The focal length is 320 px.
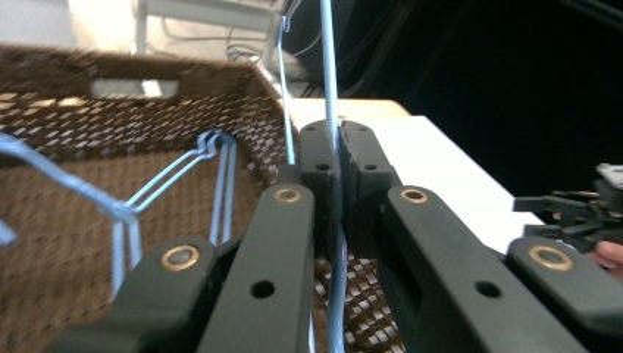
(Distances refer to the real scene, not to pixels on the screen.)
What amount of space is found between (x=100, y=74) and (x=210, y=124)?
0.140 meters

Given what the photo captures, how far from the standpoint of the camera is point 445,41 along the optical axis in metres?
1.381

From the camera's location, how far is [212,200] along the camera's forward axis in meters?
0.366

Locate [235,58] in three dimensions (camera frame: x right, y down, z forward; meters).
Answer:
(-0.501, -0.784, 2.104)

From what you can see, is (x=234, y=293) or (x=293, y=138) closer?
(x=234, y=293)

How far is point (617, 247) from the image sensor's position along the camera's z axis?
1.316ft

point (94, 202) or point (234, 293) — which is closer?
point (234, 293)

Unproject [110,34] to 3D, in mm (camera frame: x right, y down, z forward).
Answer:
(-1099, -778, 1732)

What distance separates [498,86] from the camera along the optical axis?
1.236m

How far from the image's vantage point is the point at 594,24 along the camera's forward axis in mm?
1001

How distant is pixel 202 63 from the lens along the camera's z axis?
0.351 metres

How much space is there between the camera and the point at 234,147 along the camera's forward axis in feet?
1.446

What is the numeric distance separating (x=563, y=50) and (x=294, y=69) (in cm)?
160.4

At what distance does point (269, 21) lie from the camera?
1896 millimetres

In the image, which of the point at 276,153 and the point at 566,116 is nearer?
the point at 276,153

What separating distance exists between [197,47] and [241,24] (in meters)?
0.389

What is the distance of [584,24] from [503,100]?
1.036 feet

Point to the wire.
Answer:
(328, 66)
